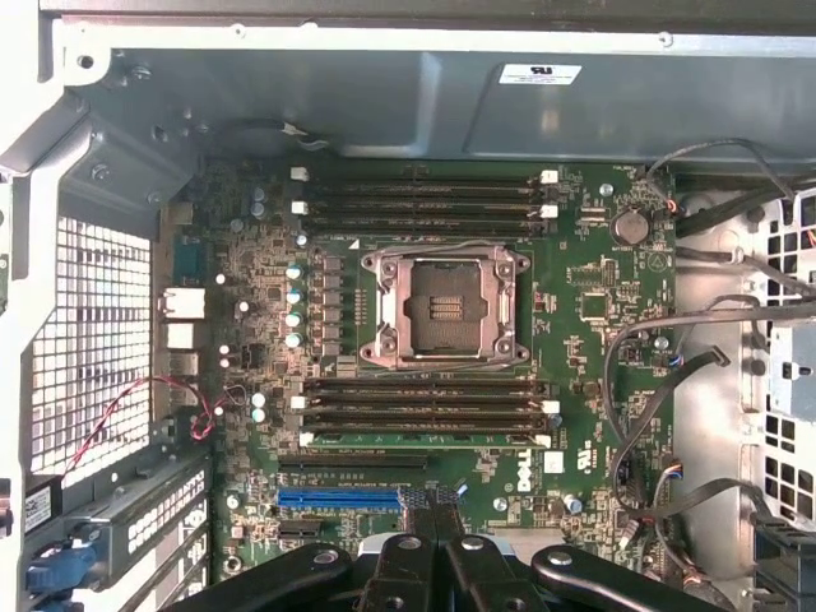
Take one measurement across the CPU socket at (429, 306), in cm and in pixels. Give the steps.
True size ≈ 8.3 cm
Opposite edges: (378, 306), (514, 306)
Size in the image = 514 − 378 = 136 px
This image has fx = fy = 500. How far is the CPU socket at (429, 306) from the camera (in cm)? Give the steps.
Depth = focal length × true size / size in the image = 500 × 8.3 / 136 = 30.5 cm
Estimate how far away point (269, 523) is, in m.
0.312
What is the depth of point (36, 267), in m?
0.176
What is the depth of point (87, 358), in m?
0.218
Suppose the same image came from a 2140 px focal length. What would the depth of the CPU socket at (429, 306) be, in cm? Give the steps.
Depth = focal length × true size / size in the image = 2140 × 8.3 / 136 = 130.6 cm
